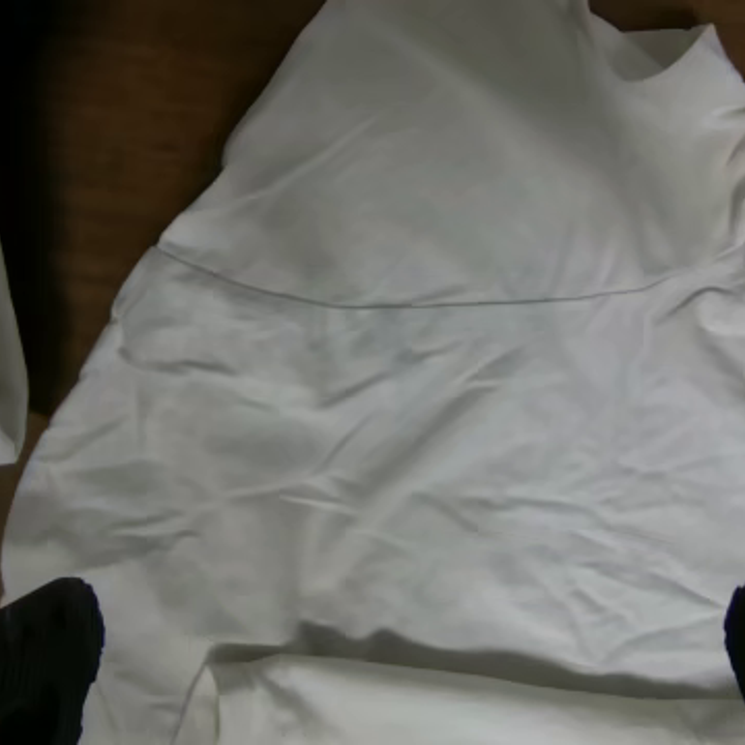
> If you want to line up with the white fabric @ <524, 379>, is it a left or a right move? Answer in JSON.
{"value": "right"}
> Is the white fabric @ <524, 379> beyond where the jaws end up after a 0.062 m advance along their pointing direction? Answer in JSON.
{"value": true}
